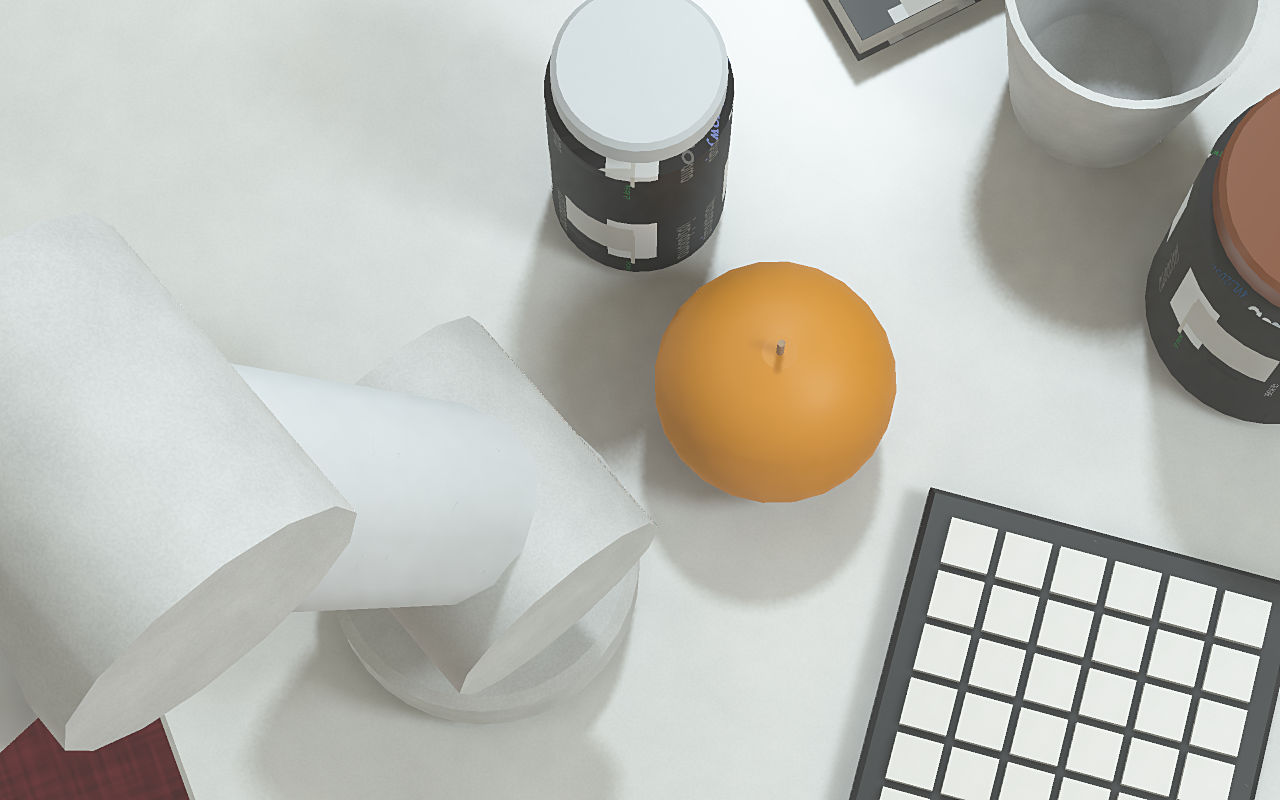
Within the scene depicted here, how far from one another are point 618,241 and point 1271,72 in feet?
0.818

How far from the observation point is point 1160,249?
1.042m

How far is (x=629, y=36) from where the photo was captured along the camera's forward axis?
958mm

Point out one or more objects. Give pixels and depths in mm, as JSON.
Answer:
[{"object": "jar", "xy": [639, 130], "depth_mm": 949}]

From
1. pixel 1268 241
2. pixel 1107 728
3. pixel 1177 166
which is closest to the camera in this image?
pixel 1268 241

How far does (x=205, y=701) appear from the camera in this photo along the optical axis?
1.030 metres

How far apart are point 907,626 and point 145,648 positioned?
1.448 ft

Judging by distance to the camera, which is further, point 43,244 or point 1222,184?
point 1222,184

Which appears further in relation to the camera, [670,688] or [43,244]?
[670,688]

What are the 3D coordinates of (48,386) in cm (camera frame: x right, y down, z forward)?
(-12.2, -0.3, 62.7)

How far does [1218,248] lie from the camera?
0.955 meters

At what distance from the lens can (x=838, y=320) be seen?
992mm

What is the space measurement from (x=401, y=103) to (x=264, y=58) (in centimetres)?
5.3

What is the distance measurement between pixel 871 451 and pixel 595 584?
121 millimetres

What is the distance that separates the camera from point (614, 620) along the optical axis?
1003 millimetres

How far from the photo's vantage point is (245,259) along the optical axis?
1071 mm

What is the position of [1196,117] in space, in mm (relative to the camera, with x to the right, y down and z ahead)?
(199, -101, 1085)

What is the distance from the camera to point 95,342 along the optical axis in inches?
24.96
